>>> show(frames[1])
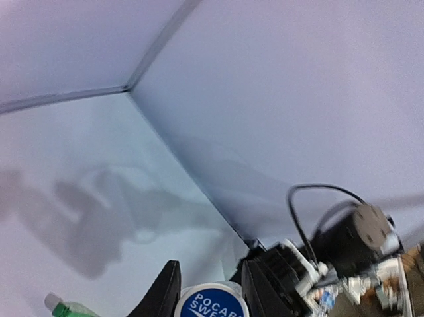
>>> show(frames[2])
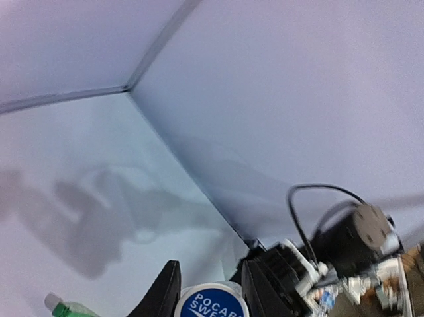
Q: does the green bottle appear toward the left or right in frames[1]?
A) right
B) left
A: B)
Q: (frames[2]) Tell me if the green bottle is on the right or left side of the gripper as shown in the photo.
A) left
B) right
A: A)
